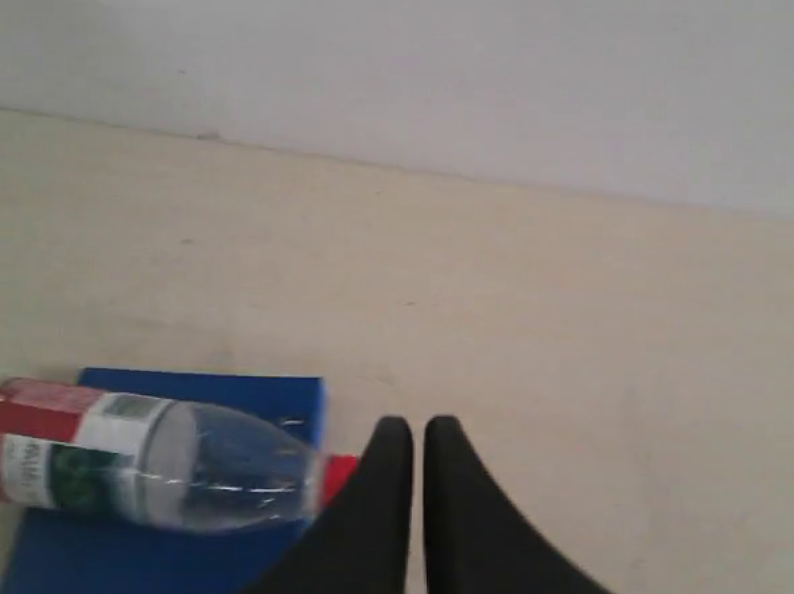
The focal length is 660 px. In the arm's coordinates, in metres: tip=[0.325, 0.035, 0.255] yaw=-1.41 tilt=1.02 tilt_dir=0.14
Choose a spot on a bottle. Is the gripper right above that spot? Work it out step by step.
Bottle: at (147, 460)
Going straight down, the gripper lands: below the picture
Error right in the picture ≈ -0.122 m
Error up in the picture ≈ 0.081 m
Picture right, in the arm's axes = (cos(yaw), sin(yaw)) = (cos(-1.41), sin(-1.41)) = (0.160, -0.987)
Picture up, in the arm's axes = (-sin(yaw), cos(yaw)) = (0.987, 0.160)
Move = error right × picture right + error up × picture up = -0.122 × (0.160, -0.987) + 0.081 × (0.987, 0.160) = (0.060, 0.133) m
New position = tip + move = (0.325, 0.035) + (0.060, 0.133) = (0.385, 0.168) m
Distance to move = √(0.060² + 0.133²) = 0.146 m
Lined up (within 0.02 m)? 0.146 ≥ 0.02, so no
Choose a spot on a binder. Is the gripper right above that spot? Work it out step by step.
Binder: at (121, 582)
Going straight down, the gripper lands: below the picture
Error right in the picture ≈ -0.138 m
Error up in the picture ≈ 0.041 m
Picture right, in the arm's axes = (cos(yaw), sin(yaw)) = (cos(-1.41), sin(-1.41)) = (0.160, -0.987)
Picture up, in the arm's axes = (-sin(yaw), cos(yaw)) = (0.987, 0.160)
Move = error right × picture right + error up × picture up = -0.138 × (0.160, -0.987) + 0.041 × (0.987, 0.160) = (0.018, 0.143) m
New position = tip + move = (0.325, 0.035) + (0.018, 0.143) = (0.343, 0.178) m
Distance to move = √(0.018² + 0.143²) = 0.144 m
Lined up (within 0.02 m)? 0.144 ≥ 0.02, so no
